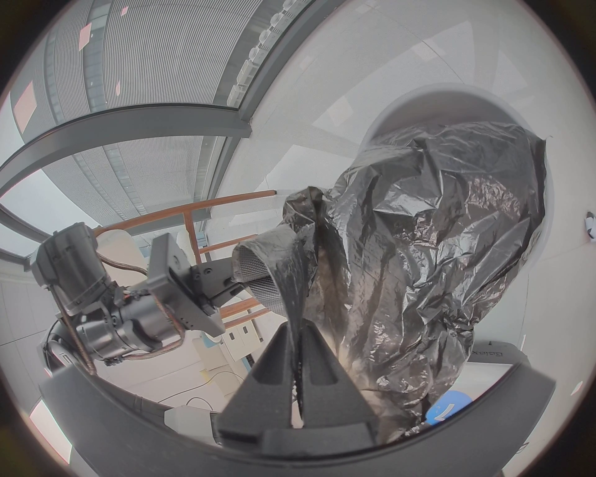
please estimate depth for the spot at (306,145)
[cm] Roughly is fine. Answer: About 52 cm
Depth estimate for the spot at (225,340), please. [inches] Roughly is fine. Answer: About 48 in
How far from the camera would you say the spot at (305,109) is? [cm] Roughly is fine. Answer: About 48 cm
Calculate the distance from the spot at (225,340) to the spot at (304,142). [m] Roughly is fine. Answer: About 1.57 m
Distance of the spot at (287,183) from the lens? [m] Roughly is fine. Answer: About 0.64 m
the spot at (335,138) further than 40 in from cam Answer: Nope
